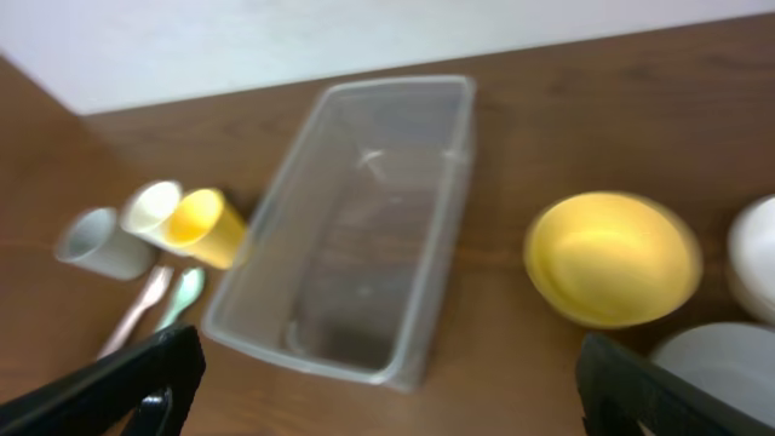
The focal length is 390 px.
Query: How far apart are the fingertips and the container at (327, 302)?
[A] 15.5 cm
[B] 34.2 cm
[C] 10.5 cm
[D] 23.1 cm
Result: B
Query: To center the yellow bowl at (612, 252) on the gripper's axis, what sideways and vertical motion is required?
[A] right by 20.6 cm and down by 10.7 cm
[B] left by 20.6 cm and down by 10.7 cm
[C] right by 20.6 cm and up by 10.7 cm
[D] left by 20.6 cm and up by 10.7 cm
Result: A
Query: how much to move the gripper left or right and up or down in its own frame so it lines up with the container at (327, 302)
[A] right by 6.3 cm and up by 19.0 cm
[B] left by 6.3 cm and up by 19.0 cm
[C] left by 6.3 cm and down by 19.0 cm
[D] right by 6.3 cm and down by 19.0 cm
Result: C
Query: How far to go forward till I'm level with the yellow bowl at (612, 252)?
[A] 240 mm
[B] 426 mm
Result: A
